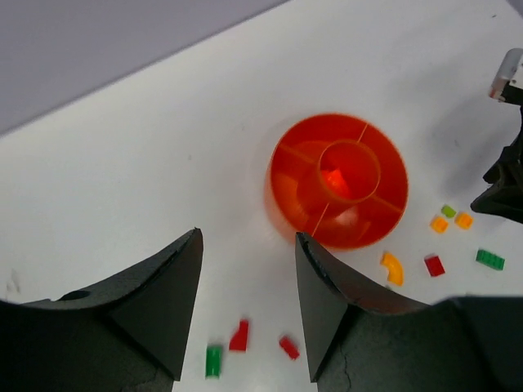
I need to center on the red lego at column 433, row 261. Shift left or right?
A) left B) right
B

How much reach is still needed along the approach axis to get level with the small green lego at column 485, row 257?
A) 0.213 meters B) 0.127 meters C) 0.045 meters D) 0.076 meters
B

Determine the left-right offset of the small green lego at column 485, row 257 from the fingertips.
A) 0.301 meters to the left B) 0.301 meters to the right
B

